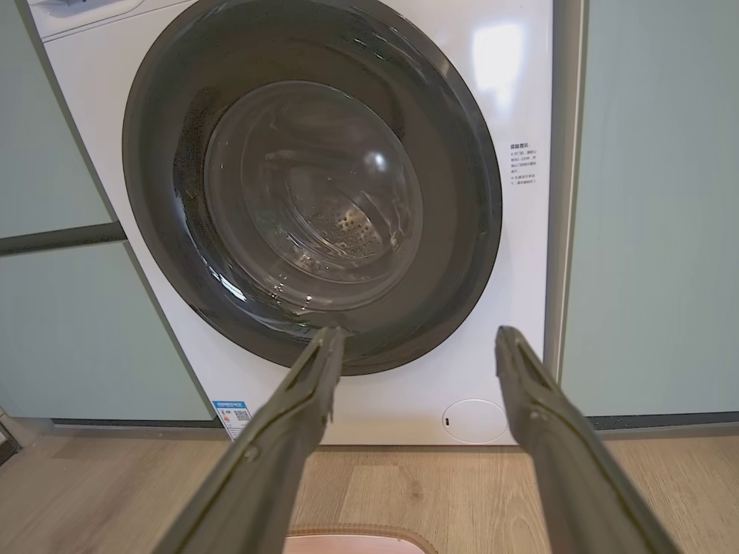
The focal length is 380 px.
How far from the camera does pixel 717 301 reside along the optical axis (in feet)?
1.58

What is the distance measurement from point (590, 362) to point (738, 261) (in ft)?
0.81

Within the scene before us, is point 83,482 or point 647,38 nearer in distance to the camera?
point 647,38

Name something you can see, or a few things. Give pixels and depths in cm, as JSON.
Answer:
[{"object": "washer door", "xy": [308, 222], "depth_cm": 56.2}]

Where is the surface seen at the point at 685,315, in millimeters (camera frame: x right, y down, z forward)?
(462, 57, 500)

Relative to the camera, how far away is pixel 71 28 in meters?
0.49

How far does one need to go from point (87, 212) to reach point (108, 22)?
0.28 m

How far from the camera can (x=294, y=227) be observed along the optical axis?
57.0 cm

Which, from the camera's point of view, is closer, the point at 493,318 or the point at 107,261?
the point at 493,318

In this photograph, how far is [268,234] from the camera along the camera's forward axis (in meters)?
0.58

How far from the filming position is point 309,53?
430 millimetres

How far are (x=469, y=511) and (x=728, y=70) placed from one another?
69.9 cm

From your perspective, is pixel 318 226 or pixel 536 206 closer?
pixel 536 206

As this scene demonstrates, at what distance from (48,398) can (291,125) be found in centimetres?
84.1

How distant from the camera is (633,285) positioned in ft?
1.63

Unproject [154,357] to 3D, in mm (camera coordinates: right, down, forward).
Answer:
(-394, 148, 743)

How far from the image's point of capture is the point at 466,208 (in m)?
0.45

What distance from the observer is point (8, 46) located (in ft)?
1.71
